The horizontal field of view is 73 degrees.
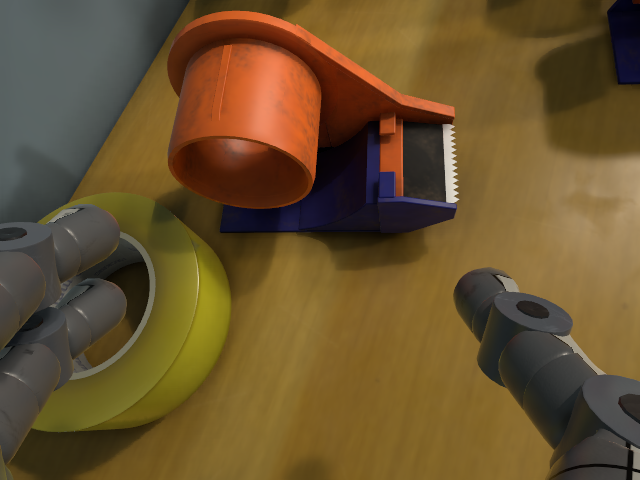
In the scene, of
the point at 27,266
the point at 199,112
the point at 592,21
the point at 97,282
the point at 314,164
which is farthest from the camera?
the point at 592,21

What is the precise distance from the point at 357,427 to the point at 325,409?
1.9cm

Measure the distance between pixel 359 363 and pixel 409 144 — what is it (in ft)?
0.416

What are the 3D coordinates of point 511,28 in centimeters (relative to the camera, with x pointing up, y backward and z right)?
(15.1, -30.6, 13.7)

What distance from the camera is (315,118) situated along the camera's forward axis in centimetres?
21.5

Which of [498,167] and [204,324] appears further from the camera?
[498,167]

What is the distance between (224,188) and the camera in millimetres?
245

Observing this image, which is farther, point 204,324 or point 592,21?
point 592,21

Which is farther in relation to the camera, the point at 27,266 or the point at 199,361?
the point at 199,361

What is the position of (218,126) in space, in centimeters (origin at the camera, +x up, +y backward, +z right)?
(4.8, -18.3, -4.3)

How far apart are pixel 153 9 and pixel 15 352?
338 millimetres

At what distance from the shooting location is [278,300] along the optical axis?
26.1 centimetres

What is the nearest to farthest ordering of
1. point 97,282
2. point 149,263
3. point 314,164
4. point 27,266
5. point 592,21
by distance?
point 27,266 < point 97,282 < point 314,164 < point 149,263 < point 592,21

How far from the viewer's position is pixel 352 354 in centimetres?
24.2

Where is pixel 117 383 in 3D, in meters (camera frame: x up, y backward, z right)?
(-0.070, -0.210, -0.099)

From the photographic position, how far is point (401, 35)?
12.67 inches

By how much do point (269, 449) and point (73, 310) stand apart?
15.7 centimetres

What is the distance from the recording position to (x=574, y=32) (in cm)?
29.6

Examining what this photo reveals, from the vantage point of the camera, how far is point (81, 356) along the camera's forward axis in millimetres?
266

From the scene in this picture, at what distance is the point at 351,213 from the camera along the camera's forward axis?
247mm

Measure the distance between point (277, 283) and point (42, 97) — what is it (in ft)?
0.648

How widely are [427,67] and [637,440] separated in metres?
0.285

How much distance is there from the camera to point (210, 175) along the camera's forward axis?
0.241m
